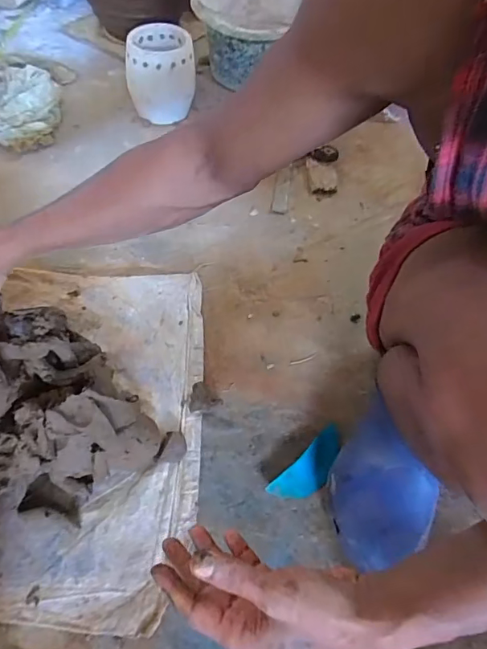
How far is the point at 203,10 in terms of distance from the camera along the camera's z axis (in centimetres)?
87.1

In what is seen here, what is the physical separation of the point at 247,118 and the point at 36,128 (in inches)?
27.06

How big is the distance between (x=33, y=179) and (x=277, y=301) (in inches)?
20.24

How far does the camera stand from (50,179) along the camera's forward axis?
2.721 ft

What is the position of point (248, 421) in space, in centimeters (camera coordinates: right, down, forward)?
(0.6, 12.5, 59.8)

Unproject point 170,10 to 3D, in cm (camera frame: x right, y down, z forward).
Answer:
(-17.3, -74.7, 105.9)

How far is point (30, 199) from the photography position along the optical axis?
0.796 metres

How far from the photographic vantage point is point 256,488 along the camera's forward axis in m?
0.555

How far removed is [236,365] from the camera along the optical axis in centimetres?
64.2

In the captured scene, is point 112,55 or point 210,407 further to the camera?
point 112,55

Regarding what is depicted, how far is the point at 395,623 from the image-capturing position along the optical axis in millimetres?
319

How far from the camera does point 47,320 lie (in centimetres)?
50.0

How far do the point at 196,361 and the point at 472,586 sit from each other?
399 mm

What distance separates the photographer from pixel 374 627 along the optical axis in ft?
1.043

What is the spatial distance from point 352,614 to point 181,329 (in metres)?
0.423

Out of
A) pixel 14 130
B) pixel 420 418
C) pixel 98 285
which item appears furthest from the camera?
pixel 14 130

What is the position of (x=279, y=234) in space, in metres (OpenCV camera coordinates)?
(0.060, -0.152, 0.775)

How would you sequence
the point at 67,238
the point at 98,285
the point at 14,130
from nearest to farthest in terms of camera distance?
the point at 67,238 < the point at 98,285 < the point at 14,130

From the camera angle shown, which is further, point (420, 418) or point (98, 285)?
point (98, 285)

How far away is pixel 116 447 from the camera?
0.499 m

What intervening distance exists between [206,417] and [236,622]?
0.905 feet

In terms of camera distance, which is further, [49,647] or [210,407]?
[210,407]

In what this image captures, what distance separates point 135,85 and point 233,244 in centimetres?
38.0
